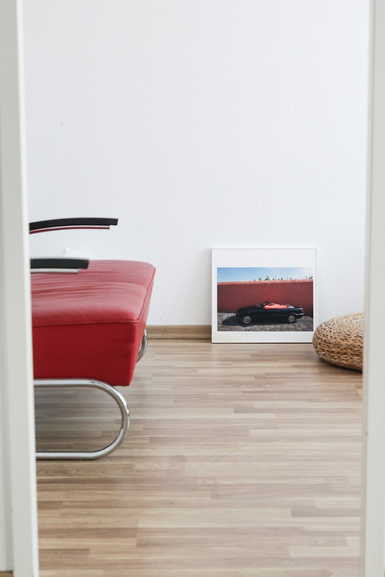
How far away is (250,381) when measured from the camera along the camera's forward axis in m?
2.87

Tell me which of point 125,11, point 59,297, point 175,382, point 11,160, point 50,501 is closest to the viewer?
point 11,160

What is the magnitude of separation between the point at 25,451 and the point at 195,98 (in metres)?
2.56

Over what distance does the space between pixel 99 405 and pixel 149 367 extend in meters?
0.55

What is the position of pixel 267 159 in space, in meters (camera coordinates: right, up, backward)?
(0.40, 0.69, -3.55)

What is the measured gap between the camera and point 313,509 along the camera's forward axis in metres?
1.74

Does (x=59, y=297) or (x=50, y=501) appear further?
(x=59, y=297)

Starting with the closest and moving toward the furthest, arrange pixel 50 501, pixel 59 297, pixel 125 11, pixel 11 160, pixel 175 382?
1. pixel 11 160
2. pixel 50 501
3. pixel 59 297
4. pixel 175 382
5. pixel 125 11

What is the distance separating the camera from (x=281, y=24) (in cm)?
346

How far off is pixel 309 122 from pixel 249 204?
1.76 ft

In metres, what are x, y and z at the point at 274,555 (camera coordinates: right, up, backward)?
(0.19, -0.61, -1.54)

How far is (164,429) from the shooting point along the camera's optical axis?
7.53 ft

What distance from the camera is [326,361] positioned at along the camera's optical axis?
125 inches

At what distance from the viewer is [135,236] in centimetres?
360

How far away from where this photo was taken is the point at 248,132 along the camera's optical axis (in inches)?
139

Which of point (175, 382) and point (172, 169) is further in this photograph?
point (172, 169)

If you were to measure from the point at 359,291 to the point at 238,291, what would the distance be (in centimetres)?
66

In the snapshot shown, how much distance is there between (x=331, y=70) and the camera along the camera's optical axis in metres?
3.49

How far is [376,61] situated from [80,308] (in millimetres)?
1134

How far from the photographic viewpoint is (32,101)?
351cm

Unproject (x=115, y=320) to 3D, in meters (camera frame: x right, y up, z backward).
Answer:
(-0.23, -0.10, -1.99)

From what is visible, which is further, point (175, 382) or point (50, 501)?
point (175, 382)

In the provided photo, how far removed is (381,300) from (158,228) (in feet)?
7.73
